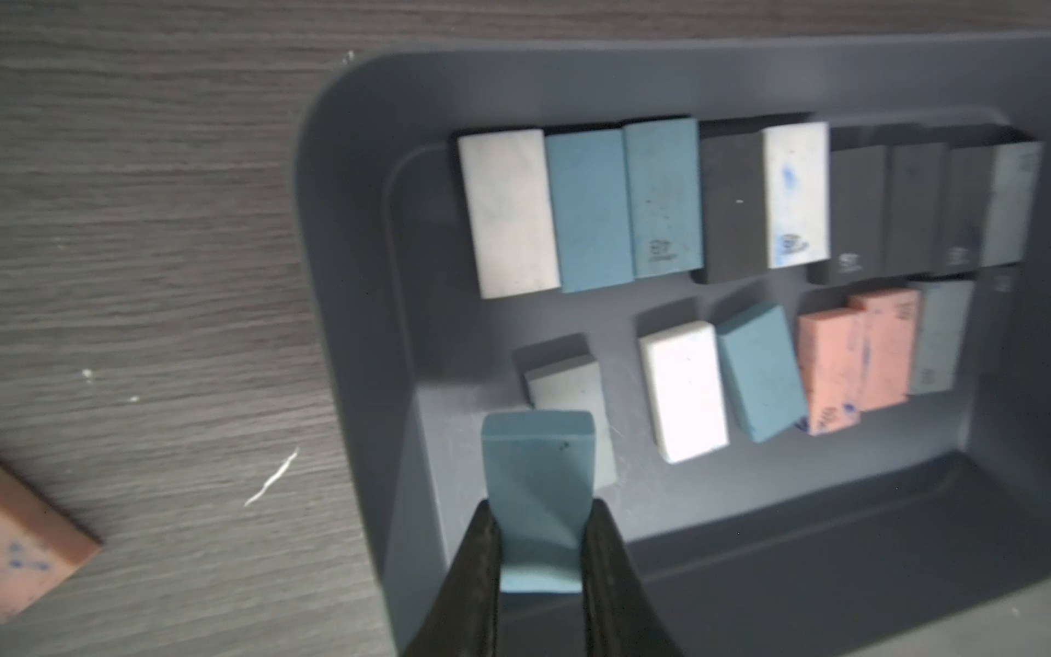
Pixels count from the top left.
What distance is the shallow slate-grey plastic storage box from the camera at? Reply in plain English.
The depth is 0.16 m.
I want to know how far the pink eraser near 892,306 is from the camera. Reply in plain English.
Estimated at 0.14 m.
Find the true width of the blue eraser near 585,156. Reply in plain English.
0.02 m
